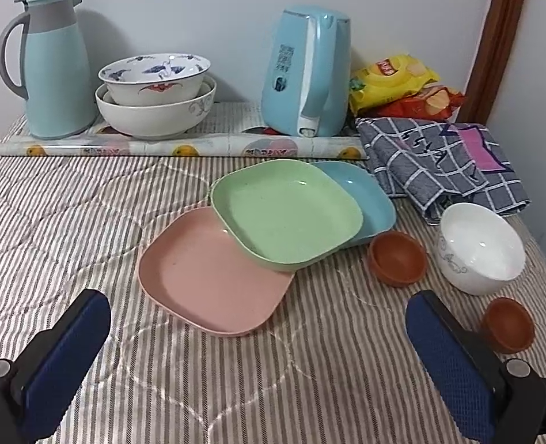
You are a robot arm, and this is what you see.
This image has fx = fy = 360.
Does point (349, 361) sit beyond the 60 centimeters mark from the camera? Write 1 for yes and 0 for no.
0
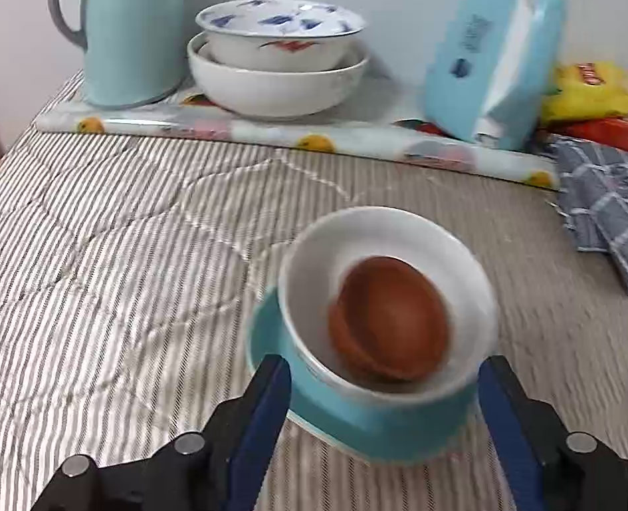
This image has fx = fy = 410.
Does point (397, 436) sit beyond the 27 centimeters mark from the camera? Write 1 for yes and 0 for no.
0
